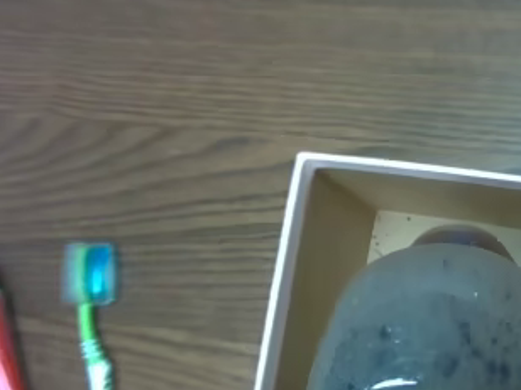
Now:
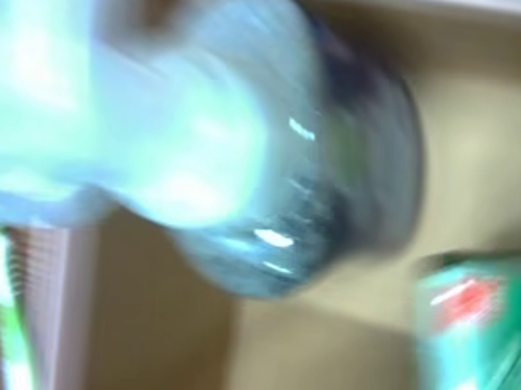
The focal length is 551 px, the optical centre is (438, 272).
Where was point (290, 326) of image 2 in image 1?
out of view
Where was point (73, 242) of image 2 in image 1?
[277, 365]
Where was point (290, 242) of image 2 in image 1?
hidden
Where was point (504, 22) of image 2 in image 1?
out of view
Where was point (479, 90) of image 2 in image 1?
out of view
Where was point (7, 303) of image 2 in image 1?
out of view
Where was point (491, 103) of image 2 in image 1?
out of view
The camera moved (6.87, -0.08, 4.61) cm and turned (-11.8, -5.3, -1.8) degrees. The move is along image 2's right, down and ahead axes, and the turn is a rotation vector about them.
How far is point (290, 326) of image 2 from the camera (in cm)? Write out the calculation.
Same point in image 1: out of view, so can't triangulate
Estimated depth ≈ 26.1 cm
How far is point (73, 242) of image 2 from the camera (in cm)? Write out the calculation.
Same point in image 1: (277, 365)
Lens distortion: small
Corrected for the turn = (277, 365) rotated by (11.8, 5.3, 1.8) degrees = (332, 246)
Parallax in x = 332 - 73 = 259 px
Pixels from centre = 332 - 438 = -106 px
Depth = (focal length · move right - pixels from centre · move ahead) / parallax = (551 · 6.87 - (-106) · 4.61) / 259 = (3785.37 - (-488.66)) / 259 = 4274.03 / 259 = 16.5 cm
